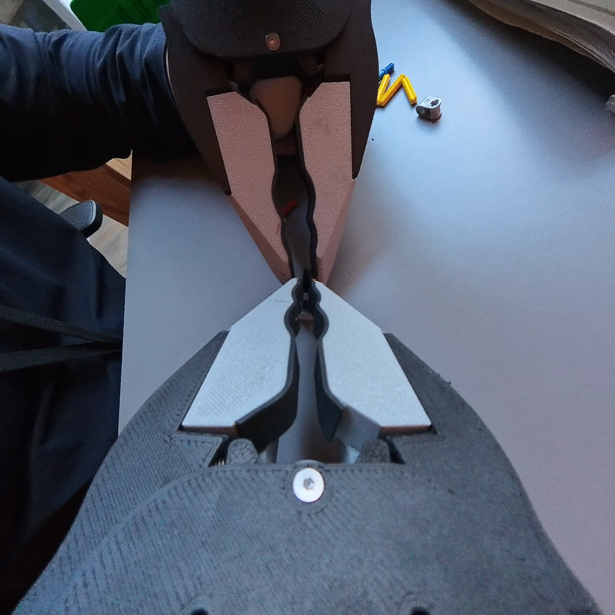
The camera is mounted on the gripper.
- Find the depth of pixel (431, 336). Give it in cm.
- Roughly 13.0 centimeters from the viewpoint.
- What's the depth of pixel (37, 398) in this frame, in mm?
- Looks like 214 millimeters.
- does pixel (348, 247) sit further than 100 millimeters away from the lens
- Yes
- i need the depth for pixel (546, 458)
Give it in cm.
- It's roughly 10.0 centimeters from the lens.
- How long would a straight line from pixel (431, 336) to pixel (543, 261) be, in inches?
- About 2.3 inches, straight-line.
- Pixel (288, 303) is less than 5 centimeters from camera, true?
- No
